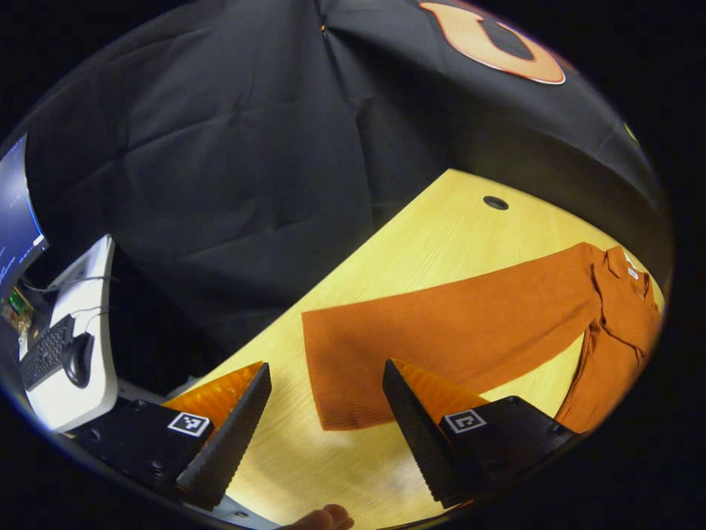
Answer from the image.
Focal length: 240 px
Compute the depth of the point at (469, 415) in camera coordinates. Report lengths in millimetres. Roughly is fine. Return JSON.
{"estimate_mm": 65}
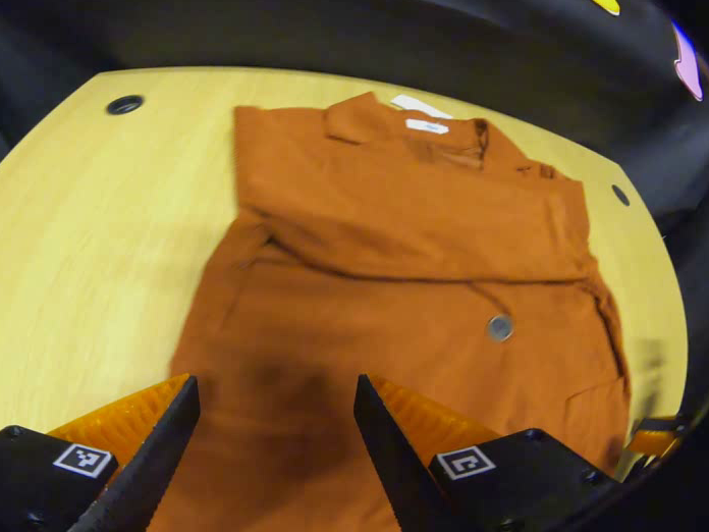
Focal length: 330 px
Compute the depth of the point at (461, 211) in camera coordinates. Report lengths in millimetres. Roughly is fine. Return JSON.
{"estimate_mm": 280}
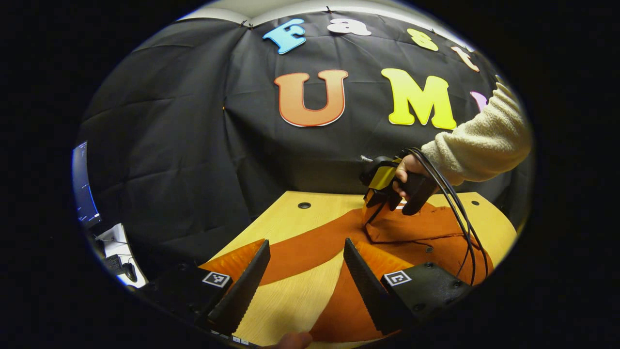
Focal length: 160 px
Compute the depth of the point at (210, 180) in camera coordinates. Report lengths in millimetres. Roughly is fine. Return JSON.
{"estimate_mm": 590}
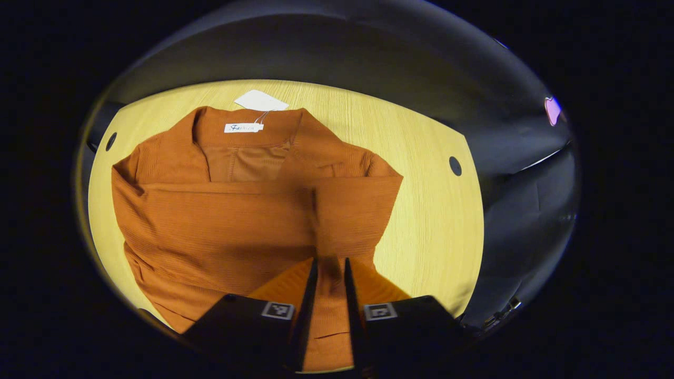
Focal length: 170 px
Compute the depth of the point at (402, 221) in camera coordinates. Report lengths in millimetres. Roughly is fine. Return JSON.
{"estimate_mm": 231}
